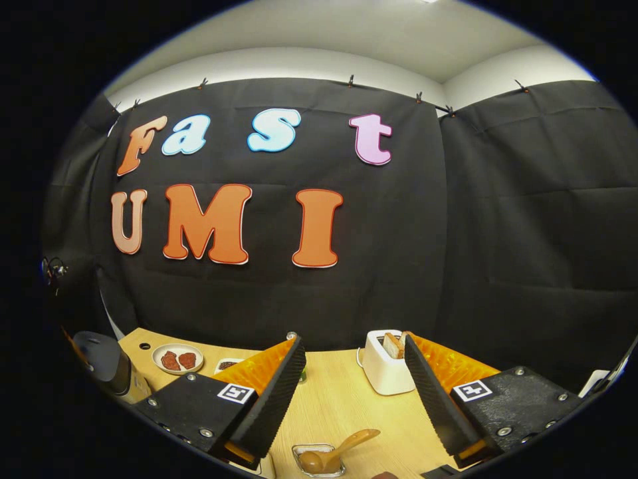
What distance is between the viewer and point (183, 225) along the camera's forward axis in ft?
2.317

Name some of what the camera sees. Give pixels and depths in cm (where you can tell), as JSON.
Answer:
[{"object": "clear holder", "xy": [337, 472]}, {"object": "wooden spoon", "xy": [351, 442]}, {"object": "white toaster", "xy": [387, 369], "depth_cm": 40.7}]

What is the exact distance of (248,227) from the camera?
75.0 centimetres

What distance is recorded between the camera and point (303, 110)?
79.9 centimetres

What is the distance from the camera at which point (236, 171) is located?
0.746 m

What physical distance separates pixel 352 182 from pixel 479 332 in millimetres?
857

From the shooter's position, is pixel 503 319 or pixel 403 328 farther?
pixel 403 328

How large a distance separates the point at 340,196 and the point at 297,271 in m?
0.360

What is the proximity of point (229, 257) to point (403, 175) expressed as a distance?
2.644ft

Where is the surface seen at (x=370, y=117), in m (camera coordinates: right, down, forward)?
(0.218, -0.663, 0.843)

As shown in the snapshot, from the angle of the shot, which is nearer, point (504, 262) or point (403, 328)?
point (504, 262)

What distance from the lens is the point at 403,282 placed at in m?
0.830

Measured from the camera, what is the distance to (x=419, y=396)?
0.379 meters

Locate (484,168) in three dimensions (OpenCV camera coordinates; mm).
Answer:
(746, -386, 714)

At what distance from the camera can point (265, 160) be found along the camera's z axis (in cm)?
76.5

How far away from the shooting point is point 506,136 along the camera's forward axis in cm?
58.9

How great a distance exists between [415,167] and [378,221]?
1.206 ft
